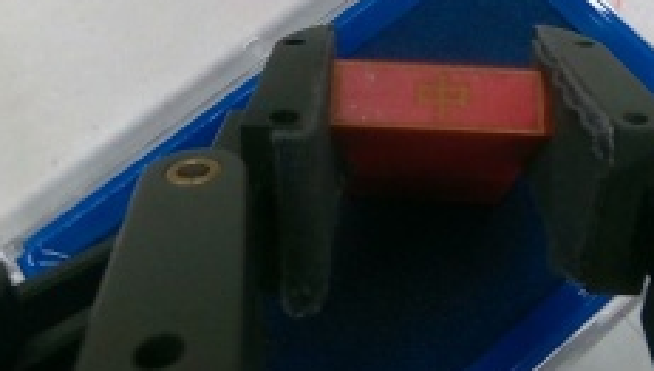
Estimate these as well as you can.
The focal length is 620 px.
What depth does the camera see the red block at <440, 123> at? 9.7 centimeters.
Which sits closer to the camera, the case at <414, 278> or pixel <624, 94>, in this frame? Pixel <624, 94>.
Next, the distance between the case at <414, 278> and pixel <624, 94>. 5.6 centimeters.
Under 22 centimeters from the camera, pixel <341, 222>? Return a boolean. True
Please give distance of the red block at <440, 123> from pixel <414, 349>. 4.6 centimeters.
